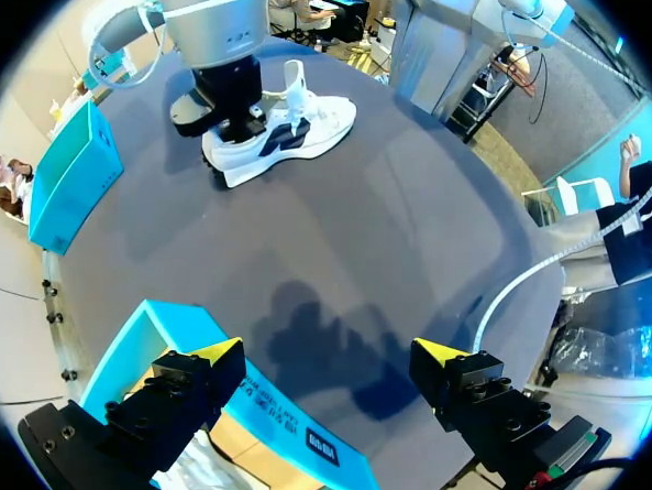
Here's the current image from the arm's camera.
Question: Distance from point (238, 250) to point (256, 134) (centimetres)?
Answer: 17.8 cm

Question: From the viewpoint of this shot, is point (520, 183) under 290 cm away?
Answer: yes

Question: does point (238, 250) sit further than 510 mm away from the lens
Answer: no

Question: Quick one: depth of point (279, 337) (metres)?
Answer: 0.315 m

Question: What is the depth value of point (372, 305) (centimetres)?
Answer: 33.8 cm

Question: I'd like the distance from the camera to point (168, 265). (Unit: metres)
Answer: 0.330 m

